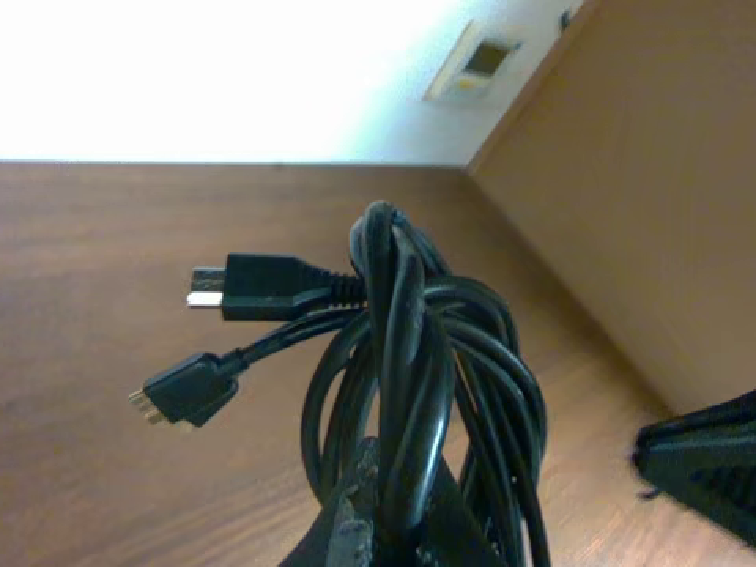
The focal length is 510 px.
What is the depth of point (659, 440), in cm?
15.6
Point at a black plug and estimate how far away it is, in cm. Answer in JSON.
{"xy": [268, 289], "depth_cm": 15.1}
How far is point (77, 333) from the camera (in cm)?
41.8
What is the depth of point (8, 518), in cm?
32.0
